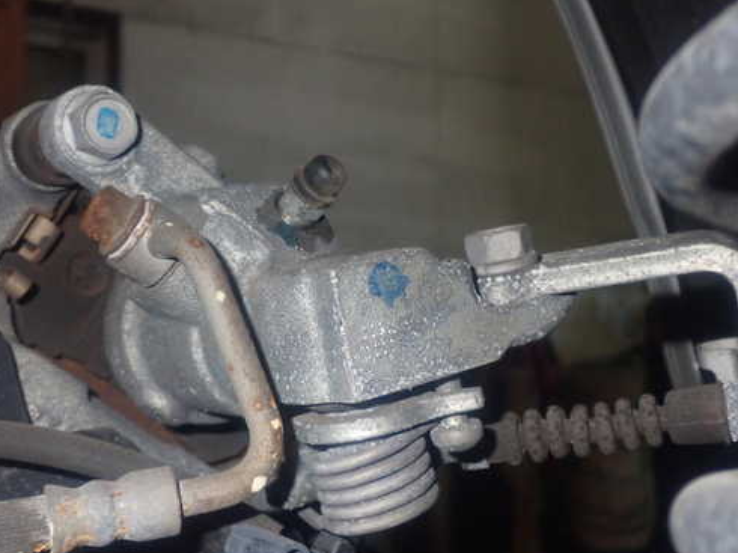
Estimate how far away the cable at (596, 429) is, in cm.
24.0
